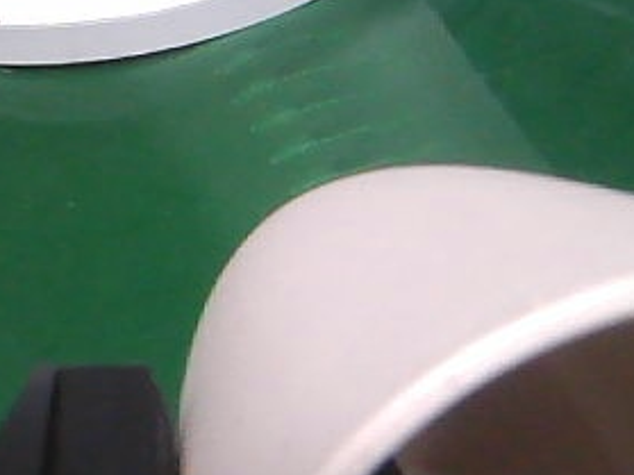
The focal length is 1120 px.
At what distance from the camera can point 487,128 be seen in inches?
21.28

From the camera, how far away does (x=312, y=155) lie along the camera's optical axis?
1.730ft

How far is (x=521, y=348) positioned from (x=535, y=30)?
0.51 meters

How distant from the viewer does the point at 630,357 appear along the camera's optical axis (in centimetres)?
15.7

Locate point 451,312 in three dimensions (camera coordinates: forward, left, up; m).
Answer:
(0.092, -0.011, -0.006)

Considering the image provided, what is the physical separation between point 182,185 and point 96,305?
71 mm

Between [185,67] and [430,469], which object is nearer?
[430,469]

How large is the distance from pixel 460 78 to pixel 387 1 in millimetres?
58

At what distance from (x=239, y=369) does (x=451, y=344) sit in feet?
0.10

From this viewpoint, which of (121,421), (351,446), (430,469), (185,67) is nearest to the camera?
(351,446)

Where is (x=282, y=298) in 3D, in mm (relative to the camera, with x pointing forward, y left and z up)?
(119, 4, -6)

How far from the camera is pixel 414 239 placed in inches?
4.44

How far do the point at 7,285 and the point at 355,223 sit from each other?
15.26 inches

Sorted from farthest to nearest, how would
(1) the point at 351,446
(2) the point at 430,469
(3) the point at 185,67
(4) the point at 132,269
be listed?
(3) the point at 185,67, (4) the point at 132,269, (2) the point at 430,469, (1) the point at 351,446

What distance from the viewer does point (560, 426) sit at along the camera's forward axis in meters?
0.17

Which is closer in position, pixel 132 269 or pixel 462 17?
pixel 132 269

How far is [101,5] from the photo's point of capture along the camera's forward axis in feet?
1.69

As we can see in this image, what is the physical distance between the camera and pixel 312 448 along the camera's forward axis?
8.5cm

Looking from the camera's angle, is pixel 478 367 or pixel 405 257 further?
pixel 405 257

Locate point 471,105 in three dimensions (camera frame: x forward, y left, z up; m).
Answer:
(0.547, -0.074, 0.063)

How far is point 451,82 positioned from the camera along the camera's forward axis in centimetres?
55.2

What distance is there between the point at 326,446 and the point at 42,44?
0.47 meters

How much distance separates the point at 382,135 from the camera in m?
0.54
